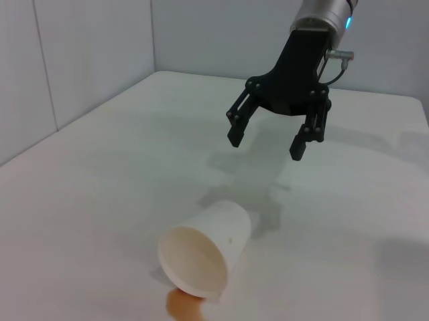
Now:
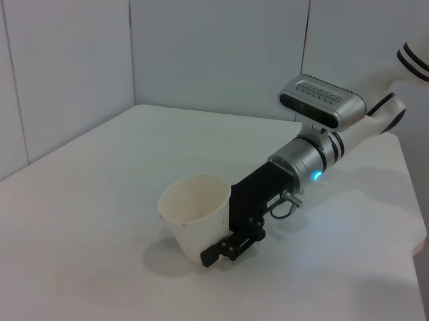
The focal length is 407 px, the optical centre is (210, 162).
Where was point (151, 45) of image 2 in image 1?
[171, 9]
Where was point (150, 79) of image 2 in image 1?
[170, 45]
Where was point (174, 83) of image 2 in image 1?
[194, 49]
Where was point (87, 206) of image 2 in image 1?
[116, 171]
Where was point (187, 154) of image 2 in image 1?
[209, 121]
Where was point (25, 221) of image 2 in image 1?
[59, 184]
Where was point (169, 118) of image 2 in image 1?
[189, 85]
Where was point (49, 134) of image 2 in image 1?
[75, 101]
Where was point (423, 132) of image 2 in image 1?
out of view
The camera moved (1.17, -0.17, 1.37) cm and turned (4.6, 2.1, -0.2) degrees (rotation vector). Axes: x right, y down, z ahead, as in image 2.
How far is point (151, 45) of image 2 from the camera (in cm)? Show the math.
In image 1: (171, 9)
Lens distortion: small
Without the rotation = (171, 9) rotated by (-4.6, -2.1, 0.2) degrees = (158, 45)
Disparity in x = 158 - 151 = 7 px, too small to triangulate
Depth ≈ 90.7 cm
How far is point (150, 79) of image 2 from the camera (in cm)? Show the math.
In image 1: (170, 45)
Lens distortion: small
Without the rotation = (170, 45) rotated by (-4.6, -2.1, 0.2) degrees = (156, 79)
Disparity in x = 156 - 150 = 6 px, too small to triangulate
Depth ≈ 94.5 cm
